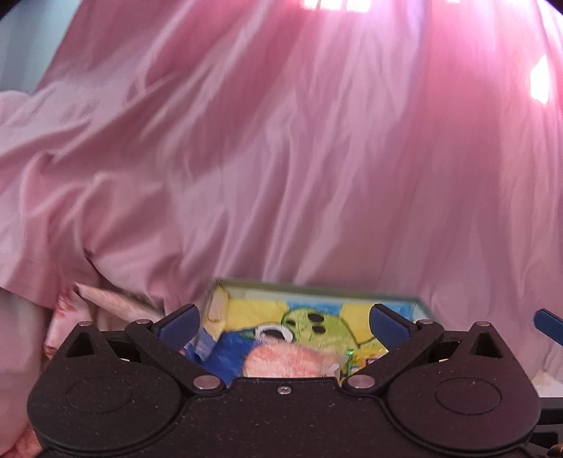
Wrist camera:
- the hanging pink sheet at pixel x=317, y=158 range from camera: 353 mm
- est. distance point x=344, y=67 to the hanging pink sheet at pixel x=317, y=158: 149 mm
- depth to point x=281, y=167: 397 mm
- point x=479, y=273 camera range: 444 mm
- direct distance point x=266, y=28–point x=281, y=63: 75 mm
- distance from point x=281, y=167 to point x=479, y=273: 459 mm
- point x=372, y=260 to point x=282, y=246 straight line: 151 mm
